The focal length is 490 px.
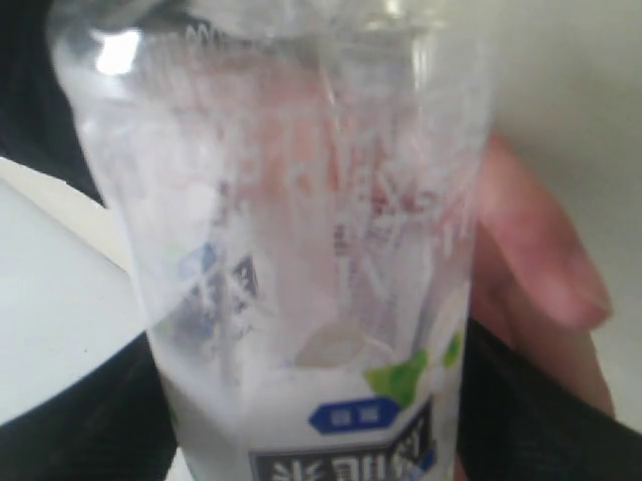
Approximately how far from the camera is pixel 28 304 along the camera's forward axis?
0.49m

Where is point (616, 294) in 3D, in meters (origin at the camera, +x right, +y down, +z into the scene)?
(0.101, 0.026, 0.170)

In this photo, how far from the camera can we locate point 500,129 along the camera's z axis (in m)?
0.15

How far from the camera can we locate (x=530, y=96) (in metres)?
0.14

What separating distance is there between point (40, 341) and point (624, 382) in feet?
1.57

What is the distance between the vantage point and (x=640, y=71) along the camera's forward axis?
0.12m

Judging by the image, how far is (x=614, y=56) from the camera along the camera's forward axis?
0.397ft

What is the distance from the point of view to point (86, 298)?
509mm

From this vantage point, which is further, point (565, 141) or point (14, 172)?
point (14, 172)

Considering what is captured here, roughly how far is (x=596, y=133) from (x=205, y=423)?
123 mm

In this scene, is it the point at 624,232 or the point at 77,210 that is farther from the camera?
the point at 77,210

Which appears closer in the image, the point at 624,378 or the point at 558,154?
the point at 558,154

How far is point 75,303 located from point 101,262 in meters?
0.05

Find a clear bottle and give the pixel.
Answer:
[302, 260]

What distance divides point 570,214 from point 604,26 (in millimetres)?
62

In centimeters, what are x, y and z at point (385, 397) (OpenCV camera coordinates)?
(1.0, 2.6, 7.2)

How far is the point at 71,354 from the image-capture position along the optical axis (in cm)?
47.3

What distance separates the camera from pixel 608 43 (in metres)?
0.12
